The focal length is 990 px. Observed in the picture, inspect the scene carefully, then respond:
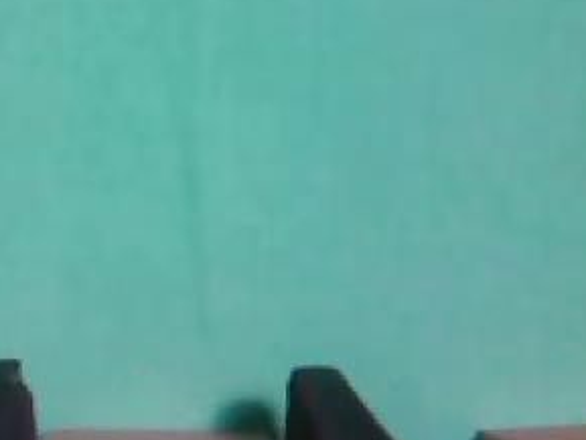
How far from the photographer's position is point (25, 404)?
10.5 cm

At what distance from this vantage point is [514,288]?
147 mm

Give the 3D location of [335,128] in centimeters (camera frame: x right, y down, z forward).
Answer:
(0.6, -1.3, 14.4)

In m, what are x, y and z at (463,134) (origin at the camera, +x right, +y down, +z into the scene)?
(0.024, -0.012, 0.147)

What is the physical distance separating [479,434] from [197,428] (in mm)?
39

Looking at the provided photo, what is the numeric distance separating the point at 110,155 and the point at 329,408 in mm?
52

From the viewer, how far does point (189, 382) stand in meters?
0.14

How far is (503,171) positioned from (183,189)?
4.6 cm

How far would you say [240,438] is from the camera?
0.13 meters

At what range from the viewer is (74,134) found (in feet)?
0.45

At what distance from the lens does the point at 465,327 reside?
14.6 centimetres

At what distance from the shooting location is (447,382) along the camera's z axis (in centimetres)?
14.5

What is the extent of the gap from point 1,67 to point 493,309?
78 mm

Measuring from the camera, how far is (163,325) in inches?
5.48

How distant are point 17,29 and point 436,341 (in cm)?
7.4

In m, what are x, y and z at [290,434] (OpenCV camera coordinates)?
(0.000, 0.024, 0.117)

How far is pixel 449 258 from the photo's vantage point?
146 mm
